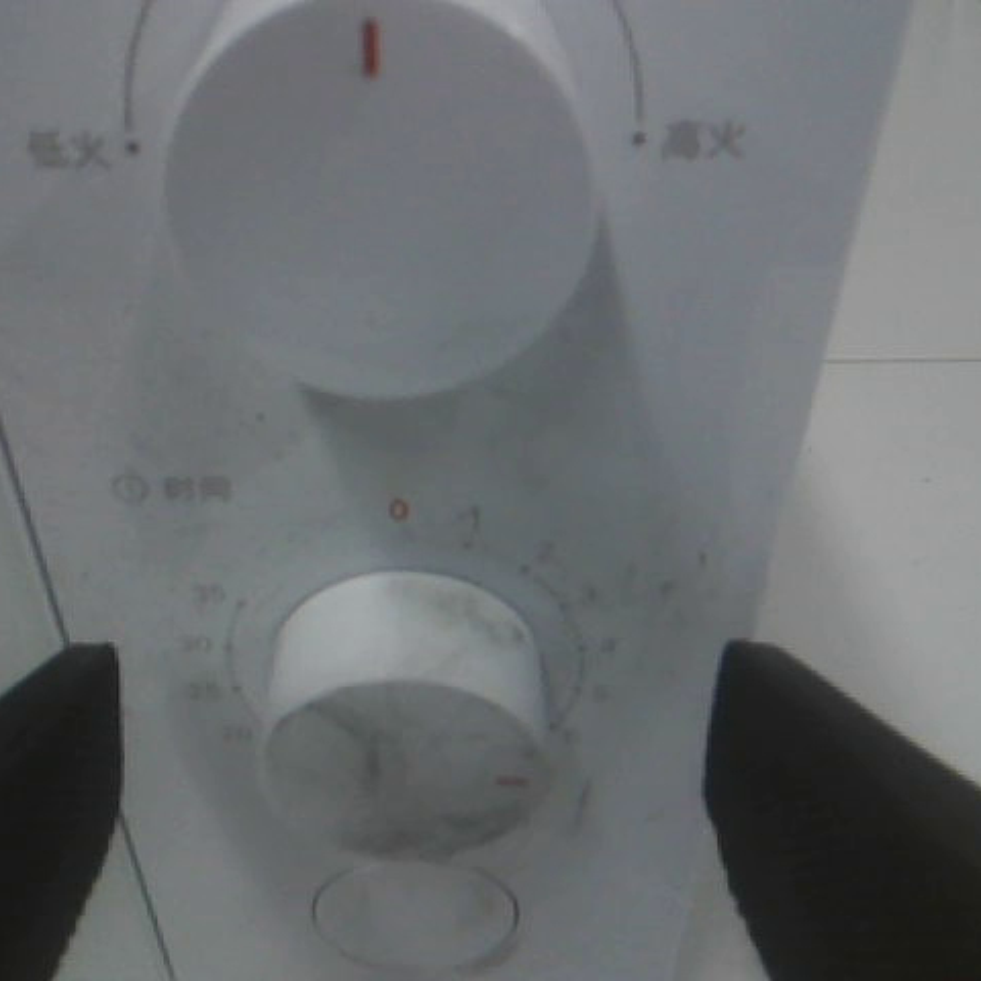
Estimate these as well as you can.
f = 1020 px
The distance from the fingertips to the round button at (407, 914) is 3 inches.
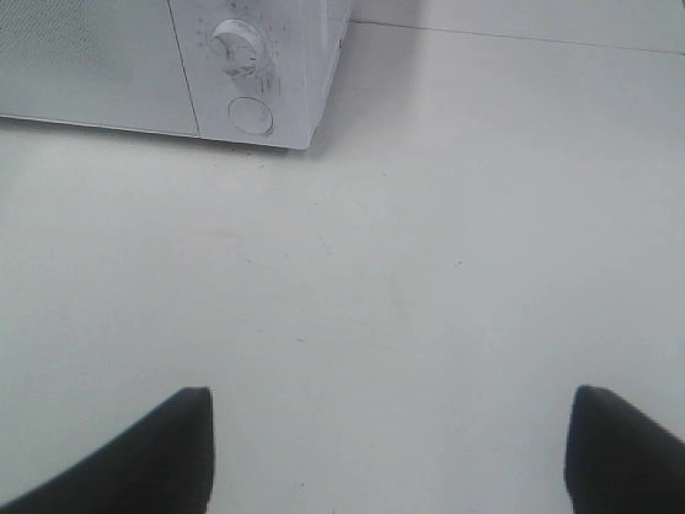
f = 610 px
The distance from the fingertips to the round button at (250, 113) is 17 inches.
